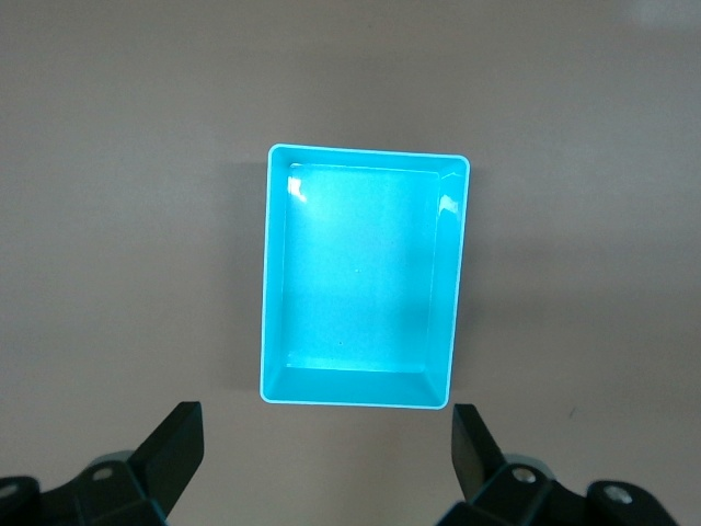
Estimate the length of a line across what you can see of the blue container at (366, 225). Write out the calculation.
Physical span ~ 24.5 cm
Edges: (264, 272), (458, 282)
Span in pixels = sqrt((458 - 264)**2 + (282 - 272)**2) = 194 px
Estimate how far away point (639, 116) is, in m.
0.612
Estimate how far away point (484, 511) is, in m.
0.089
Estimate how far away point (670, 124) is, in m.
0.615
